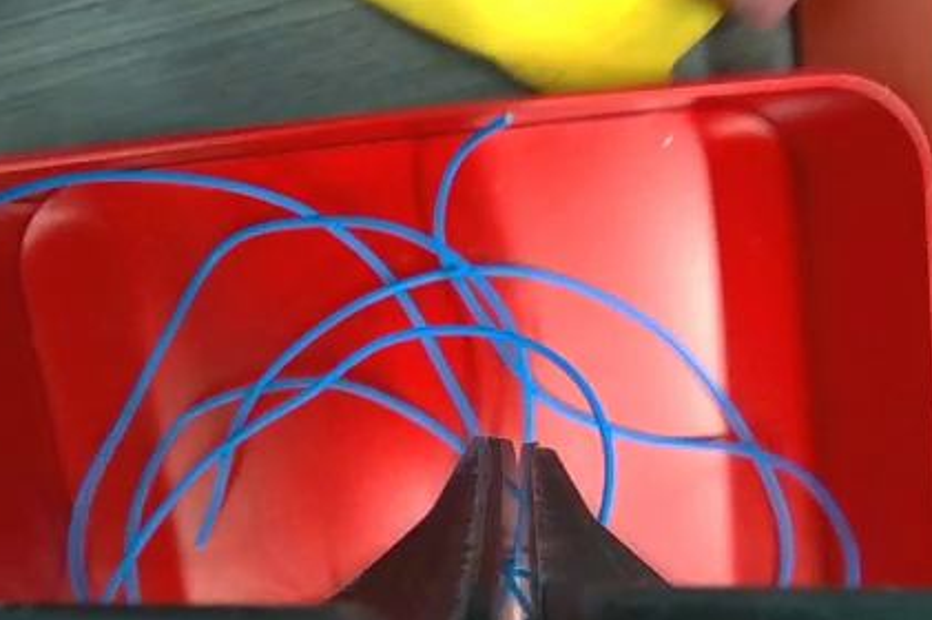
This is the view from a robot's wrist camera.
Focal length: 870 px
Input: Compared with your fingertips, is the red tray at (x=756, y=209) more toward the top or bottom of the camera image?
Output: Top.
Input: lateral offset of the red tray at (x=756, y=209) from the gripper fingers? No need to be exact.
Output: 2 inches to the right.
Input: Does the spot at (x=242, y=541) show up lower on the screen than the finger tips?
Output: Yes.
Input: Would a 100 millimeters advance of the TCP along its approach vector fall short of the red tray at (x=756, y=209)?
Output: no
